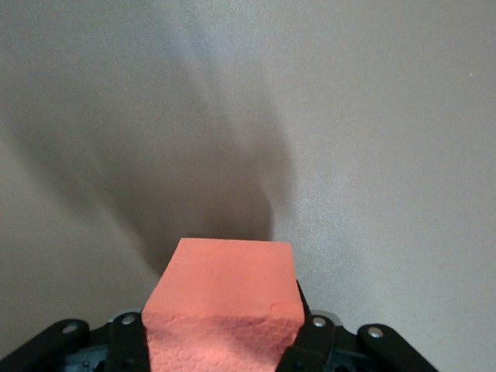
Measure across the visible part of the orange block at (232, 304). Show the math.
Real size ≈ 5.9 cm
Edges: (146, 304), (301, 304)
Size in the image = 301 − 146 = 155 px
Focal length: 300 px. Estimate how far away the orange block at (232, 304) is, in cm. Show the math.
Depth = focal length × real size / size in the image = 300 × 5.9 / 155 = 11.4 cm
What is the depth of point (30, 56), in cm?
14.8
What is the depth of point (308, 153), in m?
0.17
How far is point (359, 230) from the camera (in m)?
0.18
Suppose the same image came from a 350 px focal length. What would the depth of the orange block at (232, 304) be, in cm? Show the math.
Depth = focal length × real size / size in the image = 350 × 5.9 / 155 = 13.3 cm
